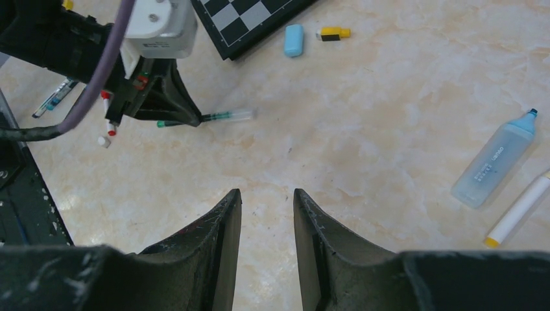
Prompt: is the gripper right of the small white cap at column 104, row 142
Response: Yep.

Prompt: Relative to the TCP, is the white pen at column 535, row 190 off to the right?
Response: Yep.

Prompt: What's the remaining forward stroke to the white pen at column 535, row 190? Give it in millimetres.
Response: 45

Prompt: Does the TCP fall short of the small white cap at column 104, row 142 after 100 mm along its heading?
Response: Yep.

